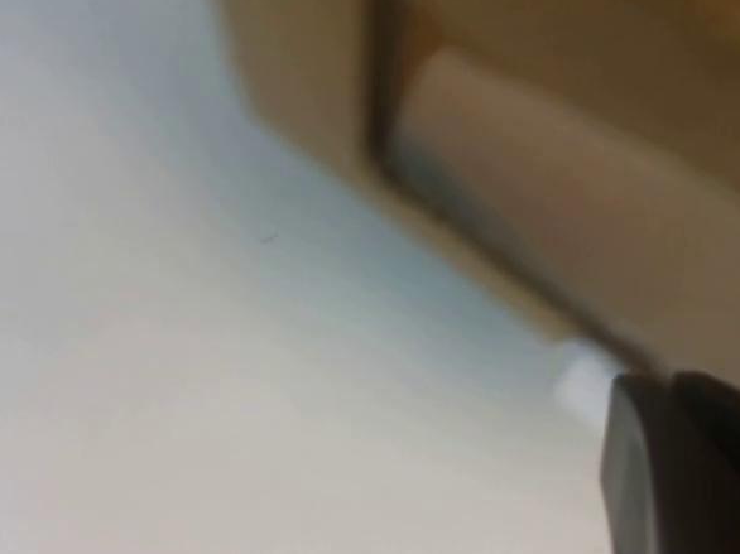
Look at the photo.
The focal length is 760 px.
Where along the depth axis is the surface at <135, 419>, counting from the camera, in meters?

That's 0.293 m.

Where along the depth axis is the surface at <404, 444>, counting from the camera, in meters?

That's 0.295 m.

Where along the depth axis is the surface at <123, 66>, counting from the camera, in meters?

That's 0.359 m.

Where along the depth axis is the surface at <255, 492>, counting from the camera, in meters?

That's 0.284 m.

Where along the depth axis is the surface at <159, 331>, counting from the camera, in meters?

That's 0.308 m.

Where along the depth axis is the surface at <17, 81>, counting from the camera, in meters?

That's 0.351 m.

